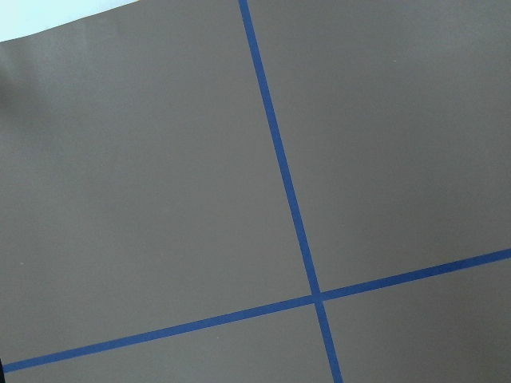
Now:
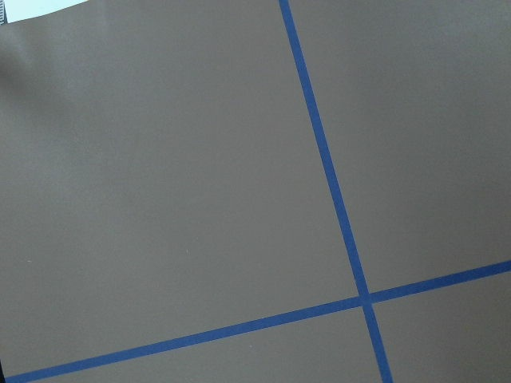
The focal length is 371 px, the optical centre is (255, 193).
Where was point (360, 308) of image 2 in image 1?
[313, 305]
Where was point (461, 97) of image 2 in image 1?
[406, 119]
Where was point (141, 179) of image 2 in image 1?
[120, 189]
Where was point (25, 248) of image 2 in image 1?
[17, 251]
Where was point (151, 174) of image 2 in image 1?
[129, 185]
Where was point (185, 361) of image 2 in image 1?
[160, 350]
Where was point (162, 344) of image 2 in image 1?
[140, 336]
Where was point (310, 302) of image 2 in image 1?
[270, 300]
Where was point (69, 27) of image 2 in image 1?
[52, 47]
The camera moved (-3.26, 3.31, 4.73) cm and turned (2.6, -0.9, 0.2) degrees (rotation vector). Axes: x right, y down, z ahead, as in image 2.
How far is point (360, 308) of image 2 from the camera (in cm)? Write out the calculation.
In image 1: (313, 305)
Lens distortion: small
Without the rotation = (313, 305) rotated by (-2.6, 0.9, -0.2) degrees = (320, 324)
Disparity in x = 320 - 360 = -40 px
Pixels from centre = 320 - 255 = 65 px
Depth = (focal length * move right - pixels from centre * move ahead) / disparity = (371 * (-3.26) - 65 * 4.73) / (-40) = (-1209.46 - 307.45) / (-40) = -1516.91 / (-40) = 37.9 cm
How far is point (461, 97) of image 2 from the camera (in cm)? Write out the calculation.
In image 1: (406, 119)
Lens distortion: small
Without the rotation = (406, 119) rotated by (-2.6, 0.9, -0.2) degrees = (411, 135)
Disparity in x = 411 - 461 = -50 px
Pixels from centre = 411 - 255 = 156 px
Depth = (focal length * move right - pixels from centre * move ahead) / disparity = (371 * (-3.26) - 156 * 4.73) / (-50) = (-1209.46 - 737.88) / (-50) = -1947.34 / (-50) = 38.9 cm
